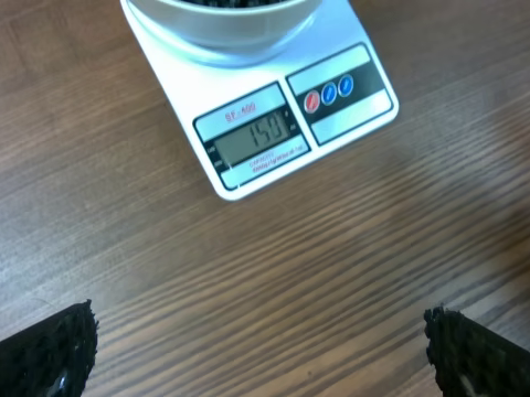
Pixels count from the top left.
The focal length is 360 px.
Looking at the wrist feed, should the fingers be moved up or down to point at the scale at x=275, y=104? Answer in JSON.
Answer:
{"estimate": "up"}
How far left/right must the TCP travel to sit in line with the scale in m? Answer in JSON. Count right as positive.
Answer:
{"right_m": 0.003}
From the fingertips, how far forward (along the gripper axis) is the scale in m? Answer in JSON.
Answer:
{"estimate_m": 0.186}
